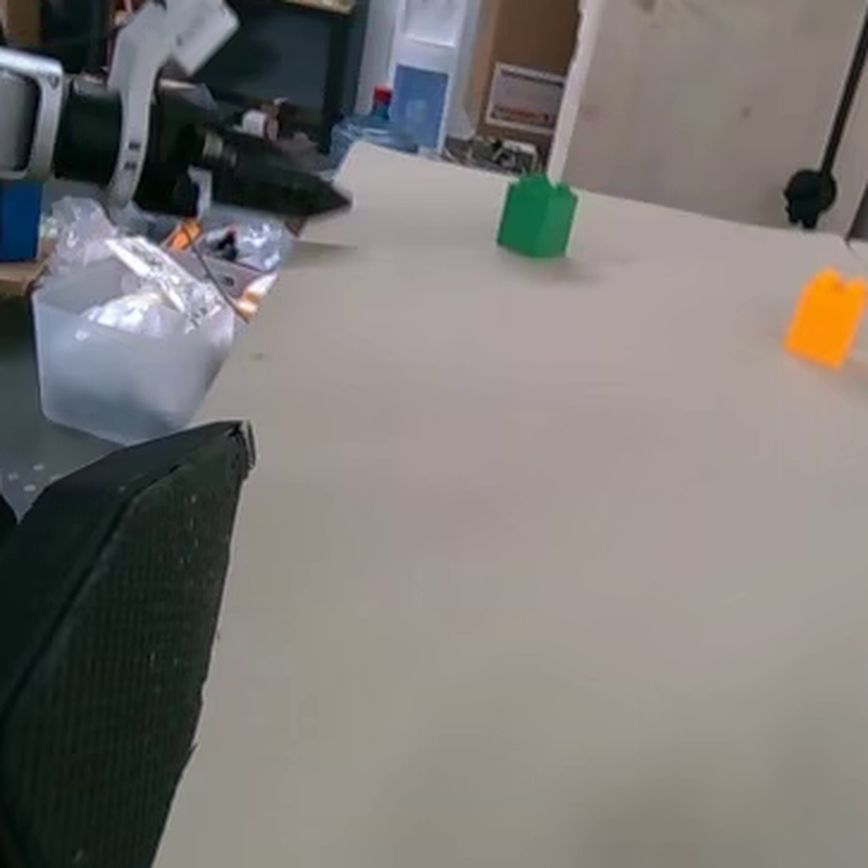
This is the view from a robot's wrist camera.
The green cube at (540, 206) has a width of 4.0 centimetres.
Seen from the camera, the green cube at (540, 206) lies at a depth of 54.5 centimetres.
